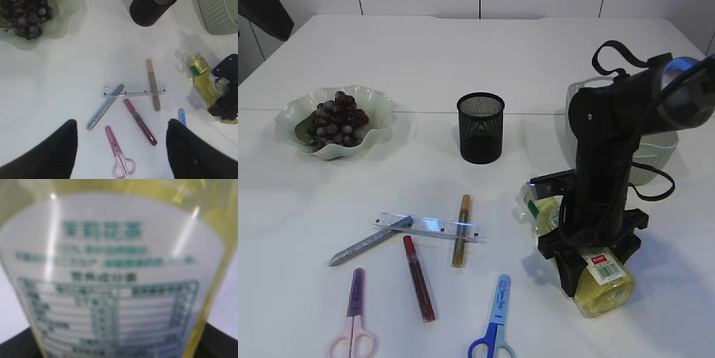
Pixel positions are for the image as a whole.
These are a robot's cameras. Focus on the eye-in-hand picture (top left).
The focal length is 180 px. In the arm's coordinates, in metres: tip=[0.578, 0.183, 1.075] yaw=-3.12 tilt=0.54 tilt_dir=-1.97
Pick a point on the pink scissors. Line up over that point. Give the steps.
Pink scissors: pixel (118, 151)
Going straight down, the gripper lands at: (88, 113)
Error right in the image ≈ 0.069 m
Error up in the image ≈ -0.084 m
Image right, in the arm's axes = (cos(yaw), sin(yaw)) = (cos(-3.12), sin(-3.12)) = (-1.000, -0.022)
Image up, in the arm's axes = (-sin(yaw), cos(yaw)) = (0.022, -1.000)
Move = error right * image right + error up * image up = 0.069 * (-1.000, -0.022) + (-0.084) * (0.022, -1.000) = (-0.071, 0.082) m
Goal = tip + move = (0.578, 0.183) + (-0.071, 0.082) = (0.507, 0.265) m
Distance to move = sqrt((-0.071)^2 + 0.082^2) = 0.108 m
Lined up already (within 0.02 m)? 0.108 >= 0.02, so no
